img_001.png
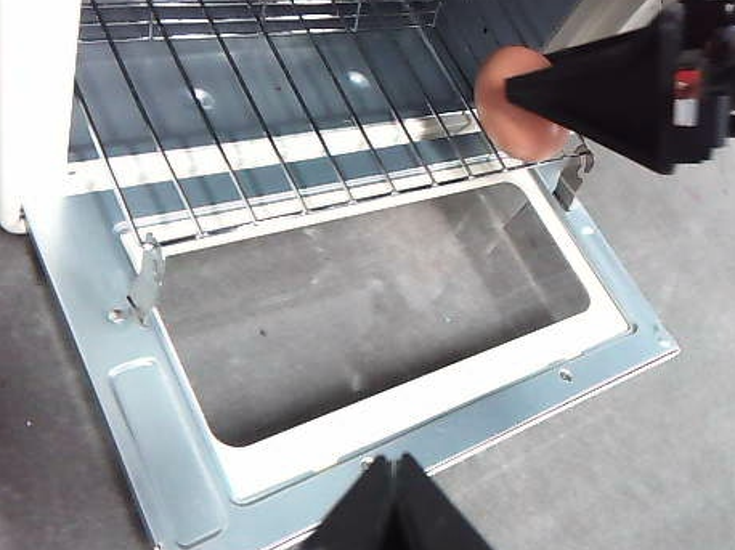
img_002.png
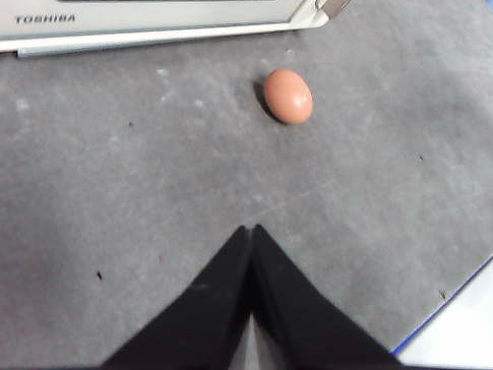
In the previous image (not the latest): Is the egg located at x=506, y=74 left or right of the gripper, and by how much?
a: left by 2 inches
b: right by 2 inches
b: right by 2 inches

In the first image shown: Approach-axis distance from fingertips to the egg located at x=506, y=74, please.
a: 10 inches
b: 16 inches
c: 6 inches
a: 10 inches

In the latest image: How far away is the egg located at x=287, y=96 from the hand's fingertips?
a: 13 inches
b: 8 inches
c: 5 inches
a: 13 inches

